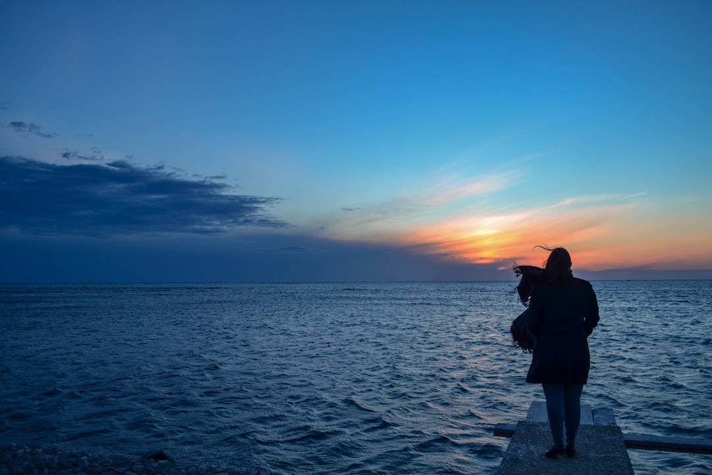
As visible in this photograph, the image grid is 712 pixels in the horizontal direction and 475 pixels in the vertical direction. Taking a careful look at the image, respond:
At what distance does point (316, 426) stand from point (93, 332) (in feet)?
73.9

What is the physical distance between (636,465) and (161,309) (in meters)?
50.4

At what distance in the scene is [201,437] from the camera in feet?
31.1

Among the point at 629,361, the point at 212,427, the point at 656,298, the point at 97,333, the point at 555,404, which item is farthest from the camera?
the point at 656,298

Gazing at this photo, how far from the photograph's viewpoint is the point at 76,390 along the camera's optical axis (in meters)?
13.3

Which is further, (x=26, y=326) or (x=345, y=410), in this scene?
(x=26, y=326)

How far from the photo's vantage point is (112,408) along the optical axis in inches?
453

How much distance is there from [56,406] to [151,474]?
20.9ft

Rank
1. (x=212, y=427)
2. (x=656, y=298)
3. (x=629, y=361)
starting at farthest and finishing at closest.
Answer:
(x=656, y=298) > (x=629, y=361) > (x=212, y=427)

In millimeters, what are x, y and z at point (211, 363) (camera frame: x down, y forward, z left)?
(4700, 17703, 5362)

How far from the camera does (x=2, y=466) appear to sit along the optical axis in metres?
7.07

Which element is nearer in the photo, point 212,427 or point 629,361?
point 212,427

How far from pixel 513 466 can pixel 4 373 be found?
16763 millimetres

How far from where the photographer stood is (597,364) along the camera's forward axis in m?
17.4

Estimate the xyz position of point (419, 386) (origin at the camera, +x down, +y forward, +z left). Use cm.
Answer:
(435, 1393, -186)

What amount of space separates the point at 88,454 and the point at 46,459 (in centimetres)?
59

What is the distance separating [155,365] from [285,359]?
15.5ft

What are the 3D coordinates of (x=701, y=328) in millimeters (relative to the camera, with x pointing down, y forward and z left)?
(5739, 29891, -21733)

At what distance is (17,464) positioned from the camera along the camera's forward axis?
7191mm

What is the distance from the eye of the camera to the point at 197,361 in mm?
18109

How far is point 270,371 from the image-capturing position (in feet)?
53.9

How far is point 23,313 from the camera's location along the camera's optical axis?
4172 centimetres
